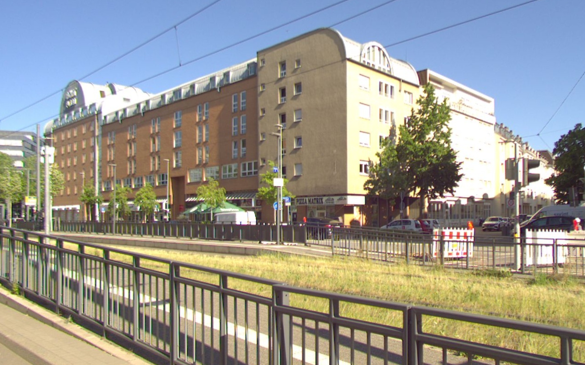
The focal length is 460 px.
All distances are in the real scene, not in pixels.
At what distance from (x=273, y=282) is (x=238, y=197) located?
45479 millimetres

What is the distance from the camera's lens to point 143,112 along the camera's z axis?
74.0 m

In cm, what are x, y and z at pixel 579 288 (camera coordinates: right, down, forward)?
(592, 212, 898)

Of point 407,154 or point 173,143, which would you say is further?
point 173,143

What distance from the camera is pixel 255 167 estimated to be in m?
58.8

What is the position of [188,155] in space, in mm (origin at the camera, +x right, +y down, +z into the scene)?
(-13970, -3439, 64133)

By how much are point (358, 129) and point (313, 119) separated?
472cm

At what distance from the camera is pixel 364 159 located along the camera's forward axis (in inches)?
1756

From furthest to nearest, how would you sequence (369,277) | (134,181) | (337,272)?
(134,181) → (337,272) → (369,277)

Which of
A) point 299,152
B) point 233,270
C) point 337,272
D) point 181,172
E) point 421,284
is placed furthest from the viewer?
point 181,172

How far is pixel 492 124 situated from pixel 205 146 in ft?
138

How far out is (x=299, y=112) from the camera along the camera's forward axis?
157 feet

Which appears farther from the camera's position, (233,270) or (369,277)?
(233,270)

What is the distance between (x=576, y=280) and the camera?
30.6ft

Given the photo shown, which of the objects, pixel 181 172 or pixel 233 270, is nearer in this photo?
pixel 233 270

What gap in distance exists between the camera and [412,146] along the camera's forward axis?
42141 millimetres

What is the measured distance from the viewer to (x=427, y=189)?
41157mm

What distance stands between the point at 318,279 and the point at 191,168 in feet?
179

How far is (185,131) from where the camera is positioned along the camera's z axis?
2554 inches

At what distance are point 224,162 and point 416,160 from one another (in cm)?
2460

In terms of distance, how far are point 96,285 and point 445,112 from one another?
136 ft

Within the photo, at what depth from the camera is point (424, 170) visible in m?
41.6

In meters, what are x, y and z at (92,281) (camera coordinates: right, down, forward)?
(-3.57, 1.74, 8.55)
